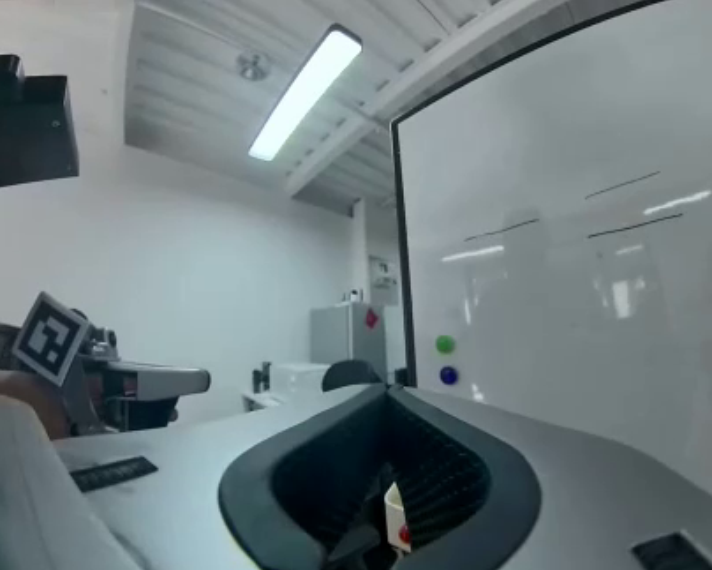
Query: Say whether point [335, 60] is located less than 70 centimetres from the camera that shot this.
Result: no
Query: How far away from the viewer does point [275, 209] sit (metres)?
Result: ~2.799 metres
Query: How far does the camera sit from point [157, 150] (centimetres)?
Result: ~207.1 centimetres
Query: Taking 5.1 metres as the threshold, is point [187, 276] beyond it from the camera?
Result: no
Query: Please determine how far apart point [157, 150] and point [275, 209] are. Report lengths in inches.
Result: ~51.9 inches
